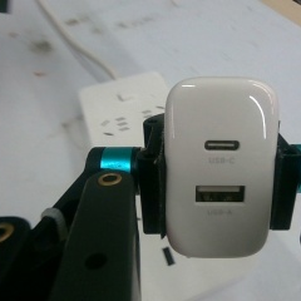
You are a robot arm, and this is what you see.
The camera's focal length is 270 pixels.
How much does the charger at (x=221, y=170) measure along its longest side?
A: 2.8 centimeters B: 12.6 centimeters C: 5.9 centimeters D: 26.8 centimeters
C
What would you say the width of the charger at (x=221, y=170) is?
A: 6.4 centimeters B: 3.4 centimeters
B
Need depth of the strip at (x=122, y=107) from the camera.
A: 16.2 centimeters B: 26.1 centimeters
B
